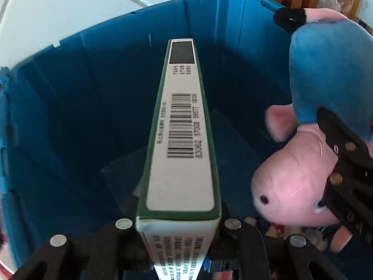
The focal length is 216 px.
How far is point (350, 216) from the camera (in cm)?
7.5
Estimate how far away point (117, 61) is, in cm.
30.2
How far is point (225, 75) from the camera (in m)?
0.439
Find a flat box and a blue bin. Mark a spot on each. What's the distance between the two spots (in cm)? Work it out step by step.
Flat box: at (182, 136), depth ≈ 8.1 cm
Blue bin: at (44, 115), depth ≈ 25.4 cm
Gap across the image ≈ 18.3 cm
Depth gap = 25.4 - 8.1 = 17.3 cm
Total distance = sqrt(gap across the image^2 + depth gap^2) = sqrt(18.3^2 + 17.3^2) = 25.2 cm
